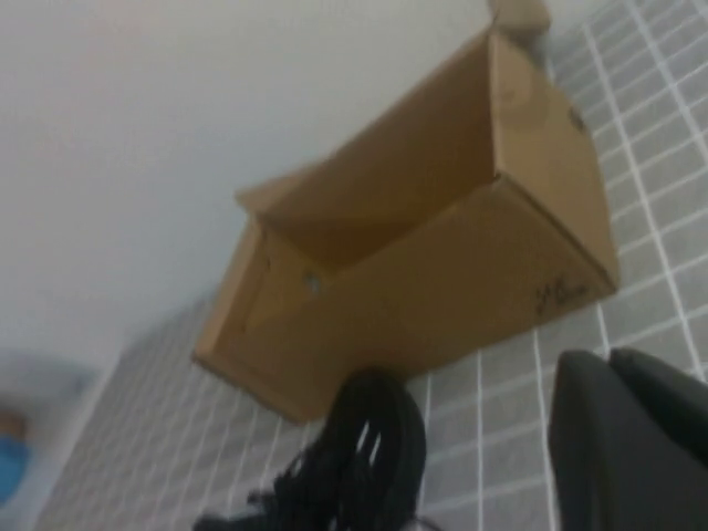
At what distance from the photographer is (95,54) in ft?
2.67

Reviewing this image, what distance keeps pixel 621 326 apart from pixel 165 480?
1.714 feet

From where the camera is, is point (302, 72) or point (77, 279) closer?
point (302, 72)

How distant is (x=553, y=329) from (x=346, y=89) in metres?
0.46

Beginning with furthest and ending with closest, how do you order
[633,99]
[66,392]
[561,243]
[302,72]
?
1. [66,392]
2. [302,72]
3. [633,99]
4. [561,243]

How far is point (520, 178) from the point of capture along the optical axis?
0.38m

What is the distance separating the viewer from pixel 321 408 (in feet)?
1.90

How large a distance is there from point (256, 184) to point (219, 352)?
41.8 cm

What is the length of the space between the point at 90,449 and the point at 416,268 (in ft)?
2.40

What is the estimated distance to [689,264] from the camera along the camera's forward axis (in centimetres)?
40.0

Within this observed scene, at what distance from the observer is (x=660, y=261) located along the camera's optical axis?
0.42m

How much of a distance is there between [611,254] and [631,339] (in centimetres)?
6.4

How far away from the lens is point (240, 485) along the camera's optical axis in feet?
2.01

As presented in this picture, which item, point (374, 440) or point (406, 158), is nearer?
point (374, 440)

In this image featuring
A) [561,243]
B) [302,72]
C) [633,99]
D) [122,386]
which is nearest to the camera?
[561,243]

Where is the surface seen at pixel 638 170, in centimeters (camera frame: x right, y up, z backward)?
(21.3, 7.4, -48.7)

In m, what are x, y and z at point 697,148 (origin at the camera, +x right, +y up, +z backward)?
(0.240, 0.084, -0.457)

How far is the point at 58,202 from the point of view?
976 millimetres

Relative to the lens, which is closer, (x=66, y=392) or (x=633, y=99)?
(x=633, y=99)

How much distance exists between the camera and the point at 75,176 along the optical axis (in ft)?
3.08

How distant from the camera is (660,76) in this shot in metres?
0.54

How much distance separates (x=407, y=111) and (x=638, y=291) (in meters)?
0.26

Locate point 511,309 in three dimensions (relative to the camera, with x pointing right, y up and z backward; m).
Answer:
(0.114, -0.025, -0.454)
